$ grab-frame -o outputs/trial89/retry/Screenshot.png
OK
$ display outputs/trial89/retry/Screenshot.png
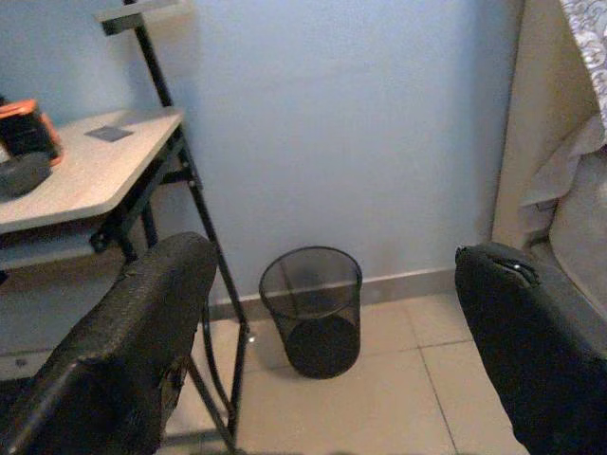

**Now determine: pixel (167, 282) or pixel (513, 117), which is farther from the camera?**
pixel (513, 117)

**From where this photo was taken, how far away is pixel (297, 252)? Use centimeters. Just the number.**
107.5

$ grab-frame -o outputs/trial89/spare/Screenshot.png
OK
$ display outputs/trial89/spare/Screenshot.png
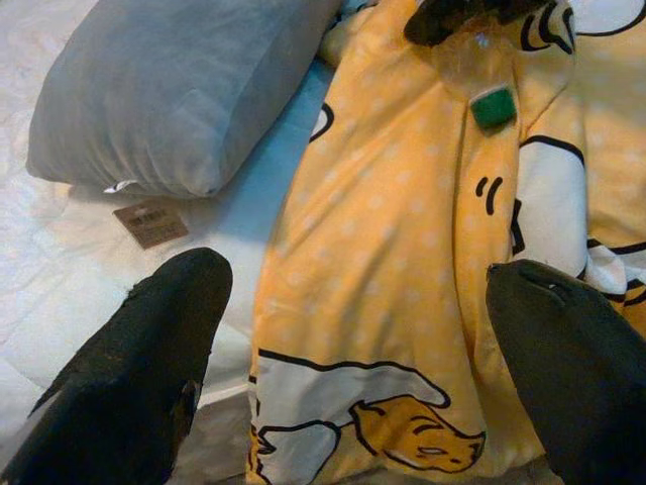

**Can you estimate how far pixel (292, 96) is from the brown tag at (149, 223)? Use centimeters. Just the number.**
17.1

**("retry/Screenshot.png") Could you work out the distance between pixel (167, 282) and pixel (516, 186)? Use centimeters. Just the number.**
94.3

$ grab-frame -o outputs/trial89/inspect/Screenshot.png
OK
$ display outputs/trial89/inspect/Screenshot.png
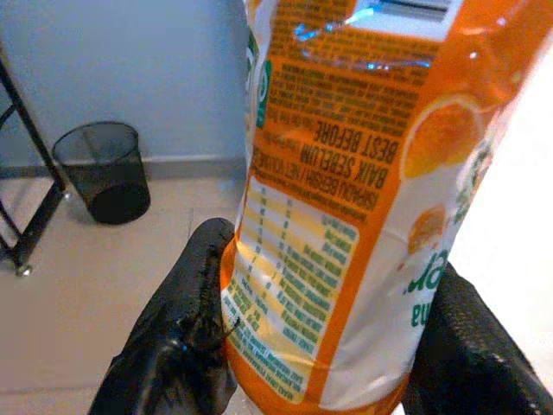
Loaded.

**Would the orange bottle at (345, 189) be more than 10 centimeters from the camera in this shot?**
No.

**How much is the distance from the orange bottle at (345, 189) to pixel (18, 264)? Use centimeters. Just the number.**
124.9

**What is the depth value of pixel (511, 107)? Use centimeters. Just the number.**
5.9

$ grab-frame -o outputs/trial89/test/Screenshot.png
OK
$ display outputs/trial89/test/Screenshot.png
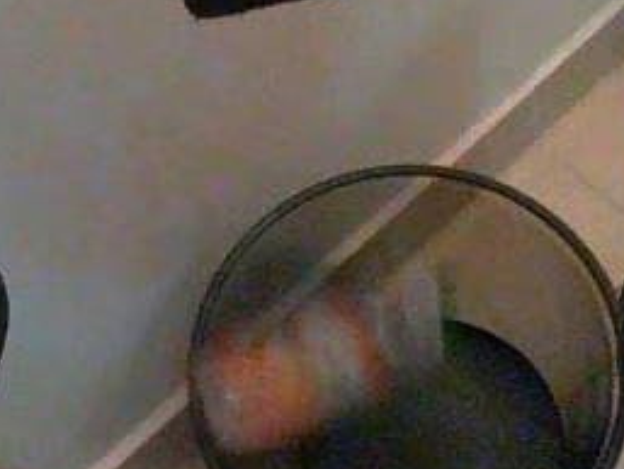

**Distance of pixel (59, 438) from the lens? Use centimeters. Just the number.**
68.7

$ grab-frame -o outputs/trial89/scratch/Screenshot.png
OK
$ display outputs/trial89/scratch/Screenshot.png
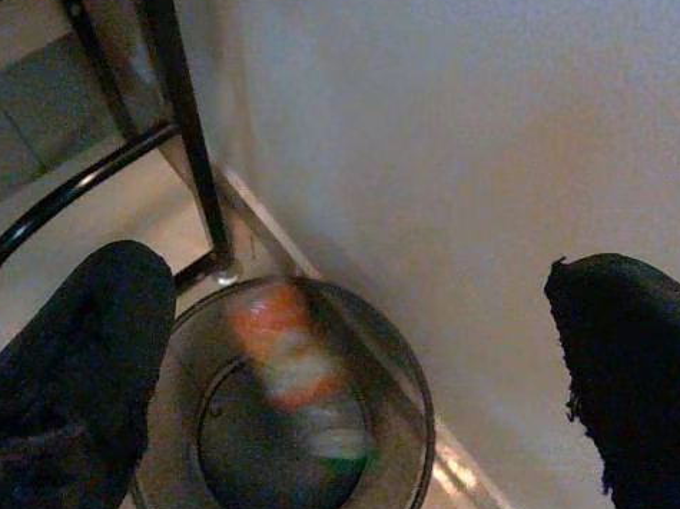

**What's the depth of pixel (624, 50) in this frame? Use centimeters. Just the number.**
19.7

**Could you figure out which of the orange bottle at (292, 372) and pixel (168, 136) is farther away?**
orange bottle at (292, 372)

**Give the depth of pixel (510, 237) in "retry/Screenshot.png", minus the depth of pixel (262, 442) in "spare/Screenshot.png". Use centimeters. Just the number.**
57.2

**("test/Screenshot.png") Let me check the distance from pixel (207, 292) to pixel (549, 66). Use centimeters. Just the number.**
38.0

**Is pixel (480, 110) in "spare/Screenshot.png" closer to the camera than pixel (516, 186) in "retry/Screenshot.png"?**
Yes.

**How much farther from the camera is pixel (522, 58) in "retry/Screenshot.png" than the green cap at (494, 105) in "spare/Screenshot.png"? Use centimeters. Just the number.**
50.6

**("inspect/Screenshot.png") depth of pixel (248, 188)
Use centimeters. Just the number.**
6.3

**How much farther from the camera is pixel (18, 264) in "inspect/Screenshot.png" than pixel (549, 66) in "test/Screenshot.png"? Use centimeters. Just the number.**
18.7

